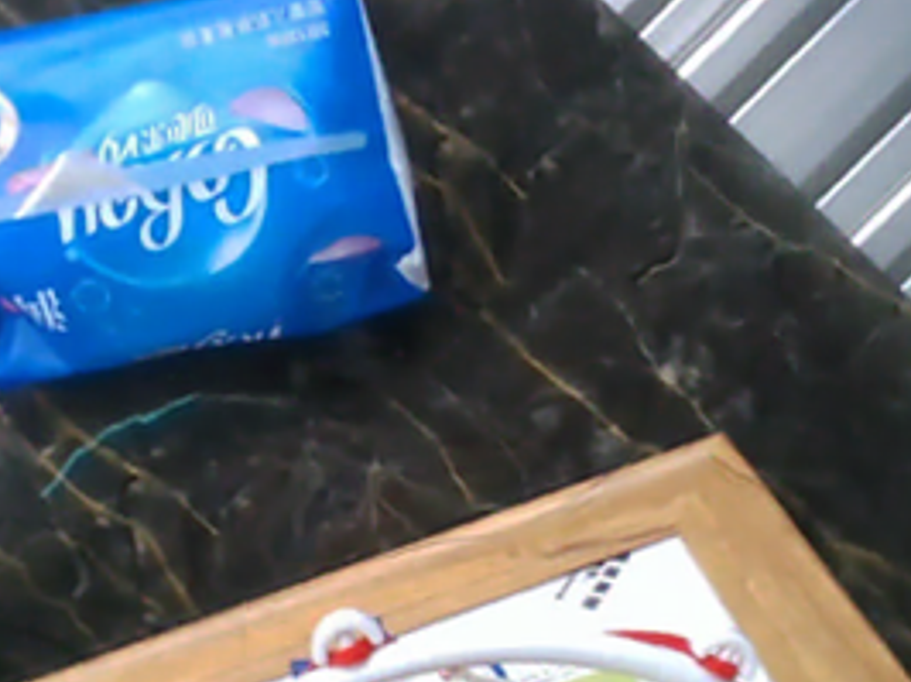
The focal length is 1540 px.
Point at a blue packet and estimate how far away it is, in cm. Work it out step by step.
Position in the image: (148, 152)
Edges: (115, 12), (181, 348)
Apparent size = √((181 − 115)² + (348 − 12)²) = 342 px
Actual size ≈ 9.6 cm
Depth = focal length × actual size ÷ apparent size = 1540 × 9.6 ÷ 342 = 43.2 cm
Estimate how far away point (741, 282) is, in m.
0.50
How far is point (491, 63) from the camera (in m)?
0.49
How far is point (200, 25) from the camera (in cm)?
43.7
